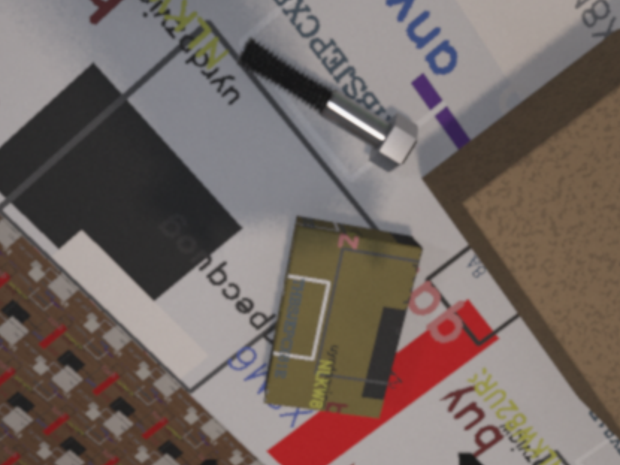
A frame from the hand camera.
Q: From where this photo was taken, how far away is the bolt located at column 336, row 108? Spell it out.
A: Two hundred fifty-two millimetres.
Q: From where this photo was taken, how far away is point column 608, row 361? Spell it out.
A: Two hundred forty millimetres.
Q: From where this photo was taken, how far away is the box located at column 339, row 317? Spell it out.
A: Two hundred seventy-five millimetres.
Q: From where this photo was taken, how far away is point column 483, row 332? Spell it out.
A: Three hundred eleven millimetres.
